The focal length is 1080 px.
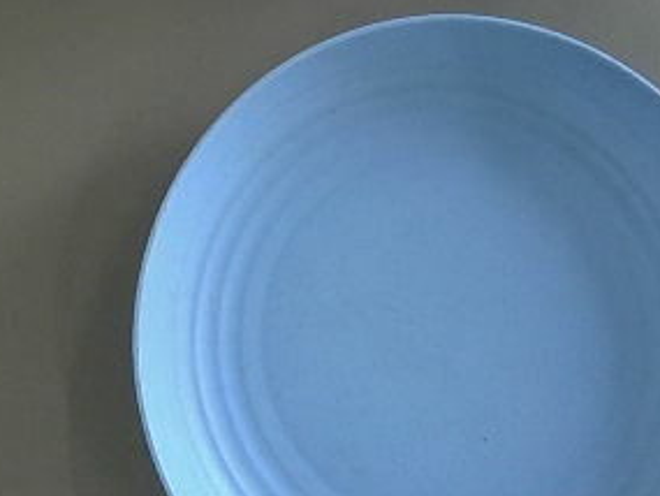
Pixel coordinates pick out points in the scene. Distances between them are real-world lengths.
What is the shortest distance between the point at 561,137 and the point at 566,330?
2.75 inches

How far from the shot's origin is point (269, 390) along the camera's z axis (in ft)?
1.244

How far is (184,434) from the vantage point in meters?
0.360

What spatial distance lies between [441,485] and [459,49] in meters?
0.153

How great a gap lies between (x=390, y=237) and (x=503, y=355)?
0.192 ft

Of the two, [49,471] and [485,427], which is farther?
[485,427]

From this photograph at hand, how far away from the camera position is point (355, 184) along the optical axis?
0.391 m

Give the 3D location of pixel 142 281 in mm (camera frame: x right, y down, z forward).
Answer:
(-62, 11, 352)

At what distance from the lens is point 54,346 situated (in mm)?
371

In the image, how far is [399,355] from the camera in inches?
15.37

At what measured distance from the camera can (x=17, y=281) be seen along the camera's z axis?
0.370 m

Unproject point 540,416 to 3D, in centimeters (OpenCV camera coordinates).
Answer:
(7.4, 6.0, 39.8)

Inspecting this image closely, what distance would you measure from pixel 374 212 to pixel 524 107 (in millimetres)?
67

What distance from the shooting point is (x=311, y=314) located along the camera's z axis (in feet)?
1.264

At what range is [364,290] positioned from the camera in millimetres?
390

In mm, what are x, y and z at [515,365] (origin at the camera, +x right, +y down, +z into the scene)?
(66, 42, 398)

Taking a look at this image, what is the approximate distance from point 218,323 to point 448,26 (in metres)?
0.130

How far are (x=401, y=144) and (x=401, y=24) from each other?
0.046 metres

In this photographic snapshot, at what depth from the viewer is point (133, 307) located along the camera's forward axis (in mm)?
377

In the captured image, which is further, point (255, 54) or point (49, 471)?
point (255, 54)
